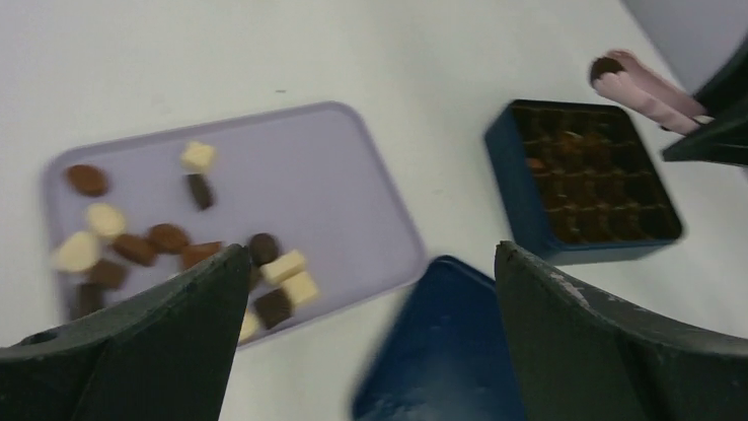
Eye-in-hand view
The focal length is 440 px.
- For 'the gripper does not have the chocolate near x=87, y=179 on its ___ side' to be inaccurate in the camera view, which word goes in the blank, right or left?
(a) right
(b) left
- b
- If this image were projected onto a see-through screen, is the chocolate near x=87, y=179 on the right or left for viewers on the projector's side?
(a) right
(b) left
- b
